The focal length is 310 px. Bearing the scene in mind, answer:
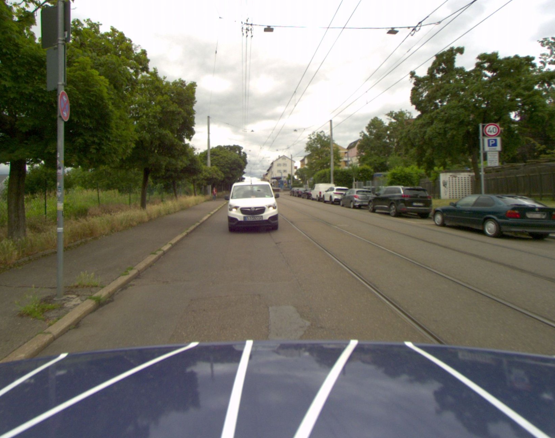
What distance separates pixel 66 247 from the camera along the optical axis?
7294mm

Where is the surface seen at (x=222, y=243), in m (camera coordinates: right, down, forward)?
(-1.74, 0.72, 9.49)

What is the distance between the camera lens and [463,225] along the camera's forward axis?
11.8 m

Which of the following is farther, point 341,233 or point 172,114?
point 341,233

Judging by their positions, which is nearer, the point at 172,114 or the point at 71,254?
the point at 71,254

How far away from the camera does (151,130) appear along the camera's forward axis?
10.8 metres

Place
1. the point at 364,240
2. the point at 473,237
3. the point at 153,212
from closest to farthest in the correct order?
the point at 364,240, the point at 473,237, the point at 153,212

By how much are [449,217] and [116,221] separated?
1230 centimetres

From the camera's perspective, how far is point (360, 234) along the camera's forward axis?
39.3 feet

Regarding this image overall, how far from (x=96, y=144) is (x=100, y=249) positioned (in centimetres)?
319

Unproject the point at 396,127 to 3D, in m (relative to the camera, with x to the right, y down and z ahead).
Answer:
(26.98, -21.26, 72.39)

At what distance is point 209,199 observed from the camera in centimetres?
3426

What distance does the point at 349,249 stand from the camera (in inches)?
366

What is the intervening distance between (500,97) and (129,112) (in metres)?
18.0

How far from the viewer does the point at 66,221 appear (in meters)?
8.83

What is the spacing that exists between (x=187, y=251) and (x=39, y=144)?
4413 mm

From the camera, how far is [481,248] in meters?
9.76

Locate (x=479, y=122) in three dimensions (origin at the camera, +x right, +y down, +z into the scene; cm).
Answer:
(1080, -532, 1737)

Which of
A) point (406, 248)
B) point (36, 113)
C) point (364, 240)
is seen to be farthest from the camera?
point (364, 240)

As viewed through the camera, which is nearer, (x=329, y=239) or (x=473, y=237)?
(x=329, y=239)

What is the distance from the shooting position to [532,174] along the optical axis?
20.9 metres

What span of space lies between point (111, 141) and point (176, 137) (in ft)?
19.7

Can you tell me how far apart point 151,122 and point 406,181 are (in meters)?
22.0
